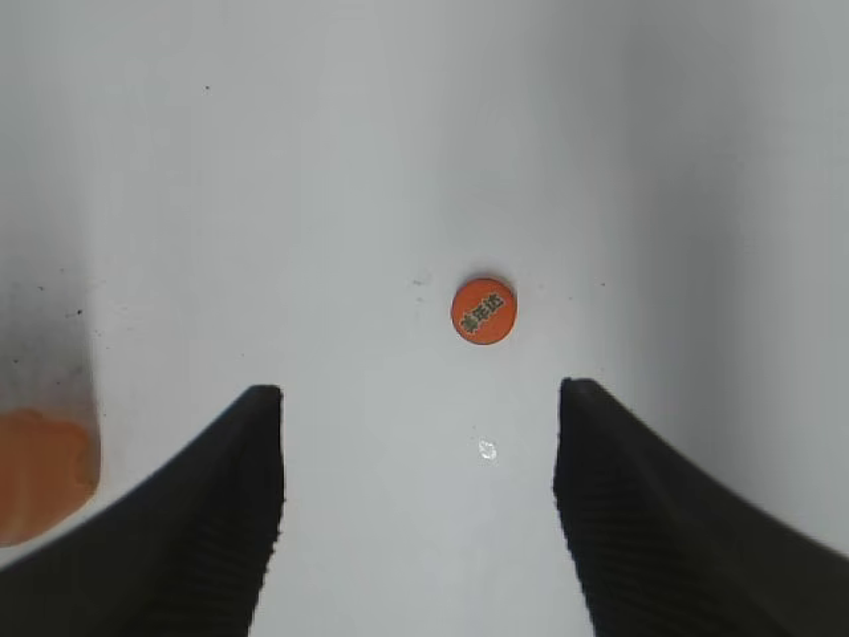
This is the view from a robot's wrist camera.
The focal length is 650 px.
Q: By how much should the gripper move forward to bring its tips level with the small round orange screw cap near x=484, y=308 (centimetres)? A rough figure will do.
A: 15
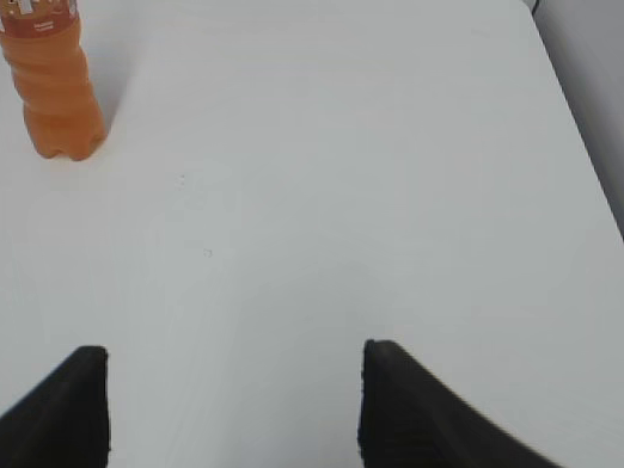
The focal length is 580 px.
Q: By how much should the gripper move forward to bring its tips level with the bottle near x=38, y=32 (centimetres)? A rough figure will do.
A: 33
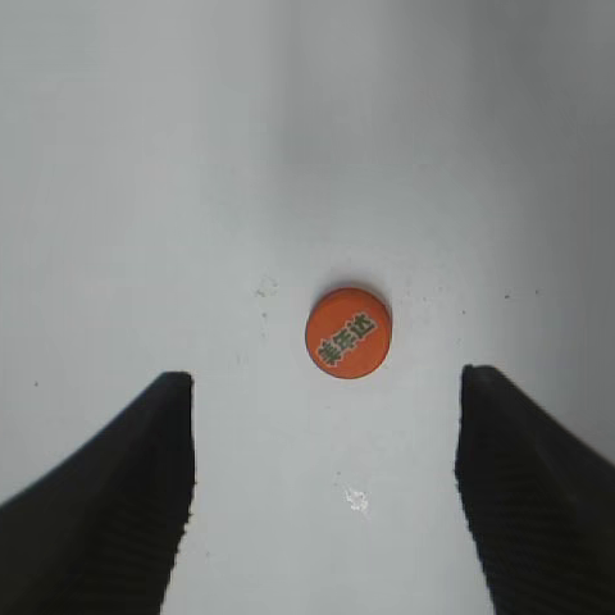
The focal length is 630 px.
Q: By how much should the gripper move forward to bring its tips level with the small round orange screw cap (centimetres)? A rough figure will do.
A: 7
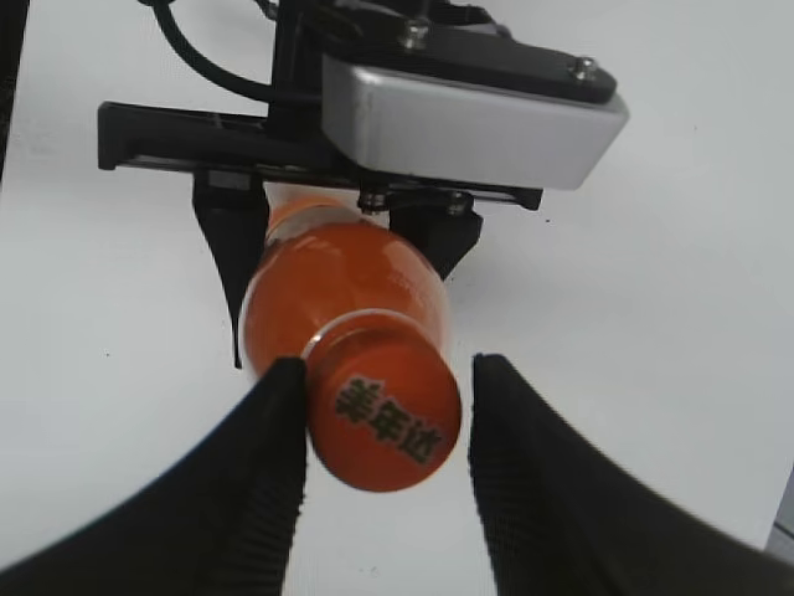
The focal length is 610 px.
Q: By how much should the gripper move forward to bring its tips level with the bottle (centimetres)? A rough figure will do.
A: 3
